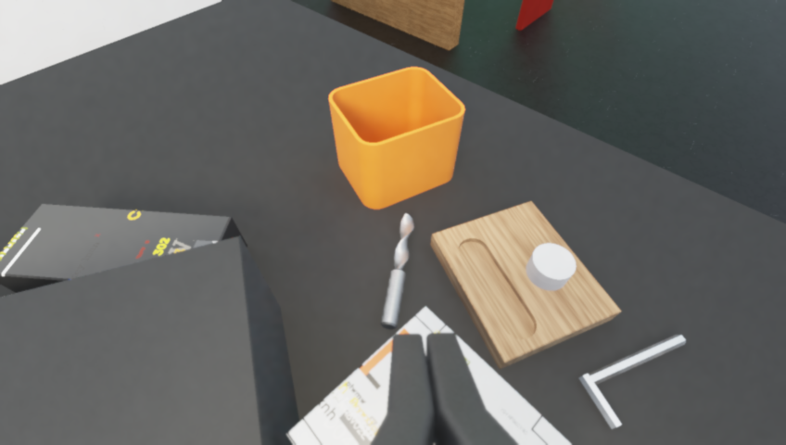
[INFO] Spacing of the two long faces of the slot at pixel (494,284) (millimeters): 17
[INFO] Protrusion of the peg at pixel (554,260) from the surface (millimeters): 12
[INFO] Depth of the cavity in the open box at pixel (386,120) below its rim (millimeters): 51
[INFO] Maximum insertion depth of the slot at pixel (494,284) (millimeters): 4
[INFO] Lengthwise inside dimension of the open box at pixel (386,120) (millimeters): 64
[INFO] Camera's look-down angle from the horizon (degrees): 53
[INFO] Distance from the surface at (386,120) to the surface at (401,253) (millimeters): 103
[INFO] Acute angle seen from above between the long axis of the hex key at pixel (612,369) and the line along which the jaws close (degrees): 19
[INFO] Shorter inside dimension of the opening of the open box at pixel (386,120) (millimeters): 54
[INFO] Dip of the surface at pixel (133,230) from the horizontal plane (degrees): 0
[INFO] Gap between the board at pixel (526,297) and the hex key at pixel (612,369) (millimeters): 17
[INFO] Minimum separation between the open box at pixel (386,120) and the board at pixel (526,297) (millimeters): 38
